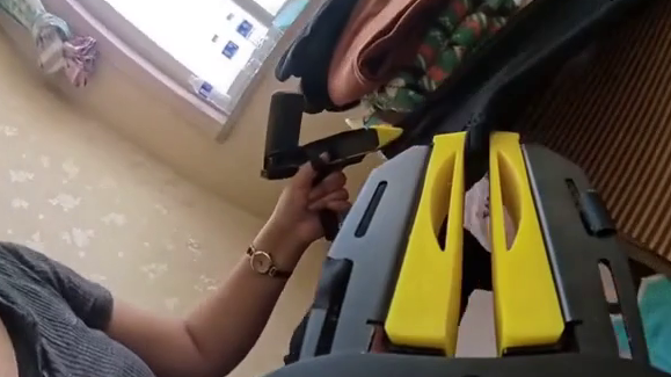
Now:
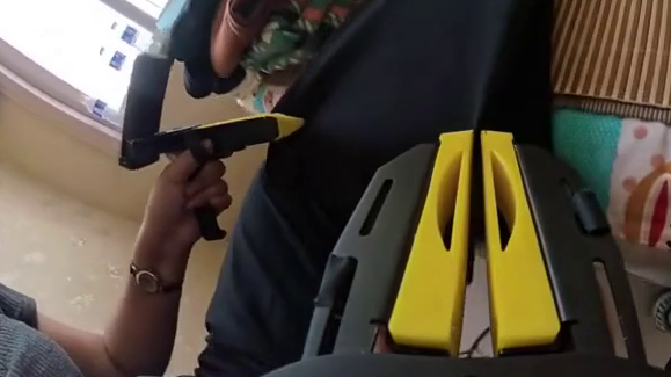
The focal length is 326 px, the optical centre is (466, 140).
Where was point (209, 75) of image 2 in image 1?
[325, 101]
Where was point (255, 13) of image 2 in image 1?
[382, 69]
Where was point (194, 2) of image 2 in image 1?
[316, 25]
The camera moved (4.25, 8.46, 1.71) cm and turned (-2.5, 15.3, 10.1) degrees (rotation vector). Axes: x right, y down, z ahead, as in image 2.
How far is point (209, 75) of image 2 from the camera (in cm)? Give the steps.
Match in image 1: (325, 101)
Lens distortion: too large to triangulate
Depth ≈ 55.0 cm
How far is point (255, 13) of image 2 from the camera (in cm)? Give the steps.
Match in image 1: (382, 69)
Lens distortion: too large to triangulate
Depth ≈ 36.6 cm
